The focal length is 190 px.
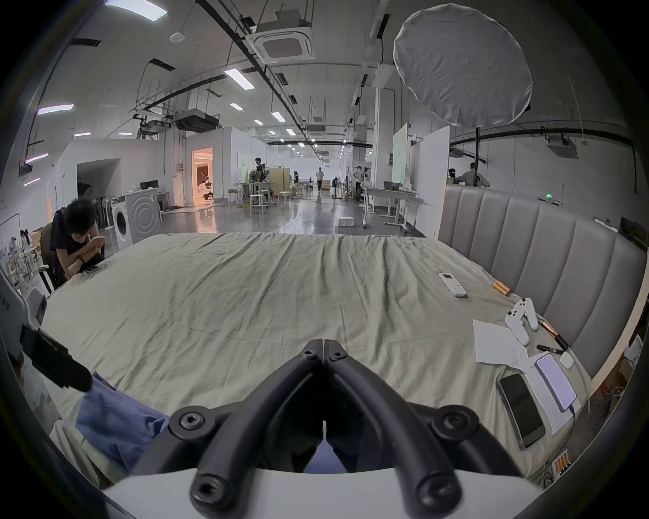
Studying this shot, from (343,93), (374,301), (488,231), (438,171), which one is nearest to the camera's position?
(374,301)

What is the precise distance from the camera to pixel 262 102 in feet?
17.068

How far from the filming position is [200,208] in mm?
5283

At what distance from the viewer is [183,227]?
341.6cm

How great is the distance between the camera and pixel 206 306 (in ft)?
1.332

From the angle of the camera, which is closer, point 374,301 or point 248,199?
point 374,301

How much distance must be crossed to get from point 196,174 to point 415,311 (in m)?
8.368

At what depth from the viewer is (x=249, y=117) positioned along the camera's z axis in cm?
586.3

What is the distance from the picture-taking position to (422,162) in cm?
293.3

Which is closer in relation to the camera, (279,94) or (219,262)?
(219,262)

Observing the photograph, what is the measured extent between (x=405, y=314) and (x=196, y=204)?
7.945 m

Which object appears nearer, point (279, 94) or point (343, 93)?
point (279, 94)

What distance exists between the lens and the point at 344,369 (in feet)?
0.249

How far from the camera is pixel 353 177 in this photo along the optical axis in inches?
256.66

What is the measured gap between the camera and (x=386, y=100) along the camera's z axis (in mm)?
4372

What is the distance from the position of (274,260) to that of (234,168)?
23.116 feet

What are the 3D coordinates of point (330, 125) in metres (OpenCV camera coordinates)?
(0.214, -5.376, 6.482)

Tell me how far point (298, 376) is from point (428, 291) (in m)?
0.557

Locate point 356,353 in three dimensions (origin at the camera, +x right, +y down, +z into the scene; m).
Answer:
(0.058, 0.172, 0.322)

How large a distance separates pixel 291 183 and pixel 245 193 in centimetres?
167.5

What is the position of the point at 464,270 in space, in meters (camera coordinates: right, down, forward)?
(0.565, 0.045, 0.645)

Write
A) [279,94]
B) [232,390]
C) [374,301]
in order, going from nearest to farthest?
[232,390] → [374,301] → [279,94]

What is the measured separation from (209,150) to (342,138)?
17.023ft
